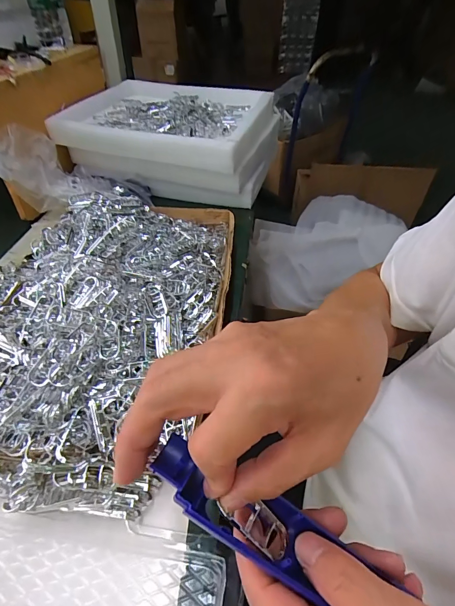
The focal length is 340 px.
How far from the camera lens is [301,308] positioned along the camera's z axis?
921 millimetres

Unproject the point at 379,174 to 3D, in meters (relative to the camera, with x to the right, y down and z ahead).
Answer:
(0.638, -0.540, 1.425)

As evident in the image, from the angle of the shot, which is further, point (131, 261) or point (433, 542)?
point (131, 261)

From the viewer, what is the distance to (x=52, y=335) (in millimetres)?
350

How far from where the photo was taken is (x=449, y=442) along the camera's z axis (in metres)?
0.262

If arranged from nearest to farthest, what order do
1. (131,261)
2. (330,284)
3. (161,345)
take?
(161,345), (131,261), (330,284)

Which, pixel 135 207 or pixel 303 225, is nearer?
pixel 135 207

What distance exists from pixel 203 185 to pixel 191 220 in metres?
0.089

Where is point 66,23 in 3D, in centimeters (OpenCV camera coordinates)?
(-32.1, -55.9, 68.1)

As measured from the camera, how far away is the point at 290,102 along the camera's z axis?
66.79 inches

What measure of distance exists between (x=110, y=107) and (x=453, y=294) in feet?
2.337

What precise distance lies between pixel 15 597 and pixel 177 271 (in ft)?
1.108

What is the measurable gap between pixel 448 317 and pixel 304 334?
0.192 meters

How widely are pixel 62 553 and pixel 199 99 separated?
78.2 cm

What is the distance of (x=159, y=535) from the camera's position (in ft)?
0.909

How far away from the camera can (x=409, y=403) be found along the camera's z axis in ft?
0.986

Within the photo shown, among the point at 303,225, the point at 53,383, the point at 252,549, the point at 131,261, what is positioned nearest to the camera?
the point at 252,549

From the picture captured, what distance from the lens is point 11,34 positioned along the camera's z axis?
2.097ft

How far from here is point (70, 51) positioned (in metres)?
0.695

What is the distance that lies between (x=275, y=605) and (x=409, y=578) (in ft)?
0.284

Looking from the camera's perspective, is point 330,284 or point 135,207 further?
point 330,284

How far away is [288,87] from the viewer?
1.689 meters

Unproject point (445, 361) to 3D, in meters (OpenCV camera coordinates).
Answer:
(0.169, 0.045, 0.264)
